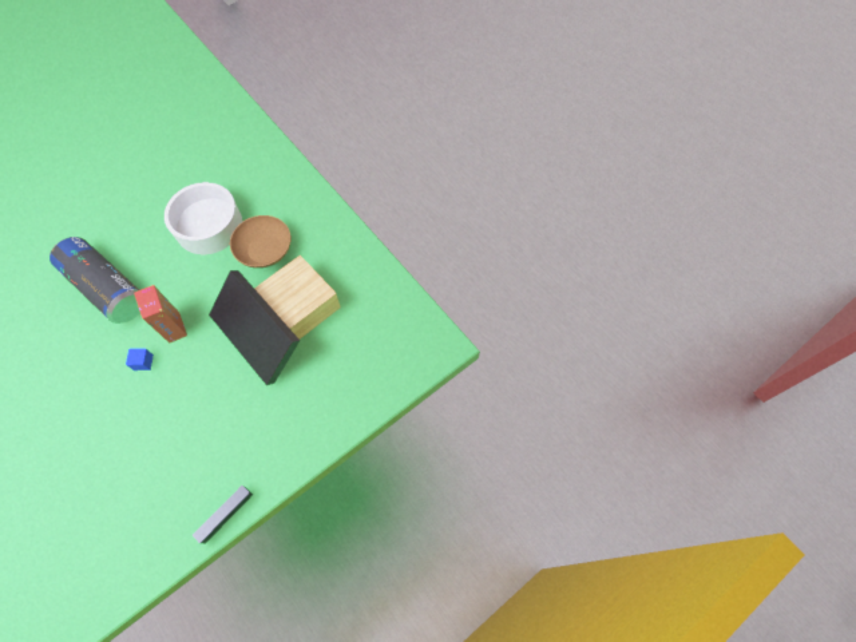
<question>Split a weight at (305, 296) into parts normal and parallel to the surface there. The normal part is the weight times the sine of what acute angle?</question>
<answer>90 degrees</answer>
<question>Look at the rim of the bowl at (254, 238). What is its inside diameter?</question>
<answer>0.080 meters</answer>
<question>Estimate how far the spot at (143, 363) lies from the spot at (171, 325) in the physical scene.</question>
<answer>0.058 meters</answer>
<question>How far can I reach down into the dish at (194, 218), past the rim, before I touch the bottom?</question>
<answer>0.030 meters</answer>
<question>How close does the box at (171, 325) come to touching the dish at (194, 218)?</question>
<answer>0.090 meters</answer>
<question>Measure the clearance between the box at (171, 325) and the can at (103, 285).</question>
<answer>0.026 meters</answer>
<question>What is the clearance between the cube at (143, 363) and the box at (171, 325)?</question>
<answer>0.023 meters</answer>
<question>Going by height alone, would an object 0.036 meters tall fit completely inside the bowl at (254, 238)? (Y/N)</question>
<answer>N</answer>
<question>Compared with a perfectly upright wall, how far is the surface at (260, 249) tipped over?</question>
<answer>90 degrees</answer>
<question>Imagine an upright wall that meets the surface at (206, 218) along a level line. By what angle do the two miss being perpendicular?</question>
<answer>0 degrees</answer>
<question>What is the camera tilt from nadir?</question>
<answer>25 degrees</answer>
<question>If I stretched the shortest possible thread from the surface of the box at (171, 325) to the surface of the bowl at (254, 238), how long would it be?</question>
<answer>0.100 meters</answer>
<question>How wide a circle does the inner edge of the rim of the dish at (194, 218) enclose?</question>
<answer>0.086 meters</answer>
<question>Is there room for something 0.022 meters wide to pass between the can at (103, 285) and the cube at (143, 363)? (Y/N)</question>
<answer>Y</answer>
